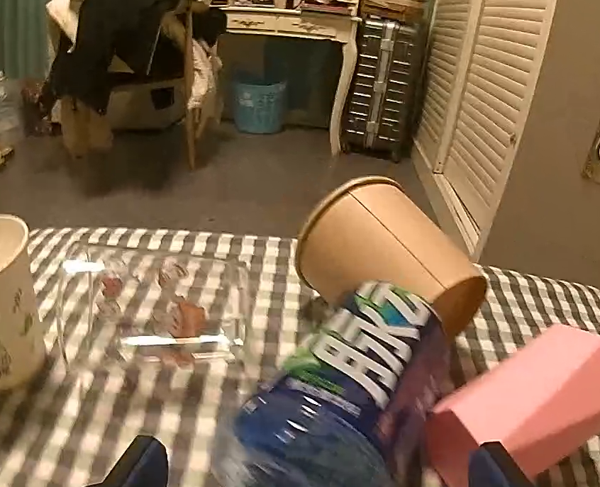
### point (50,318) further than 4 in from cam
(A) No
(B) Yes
B

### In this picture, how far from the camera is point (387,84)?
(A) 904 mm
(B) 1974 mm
B

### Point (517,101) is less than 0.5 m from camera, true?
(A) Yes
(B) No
B

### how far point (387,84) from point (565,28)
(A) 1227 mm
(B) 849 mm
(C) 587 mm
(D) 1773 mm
A

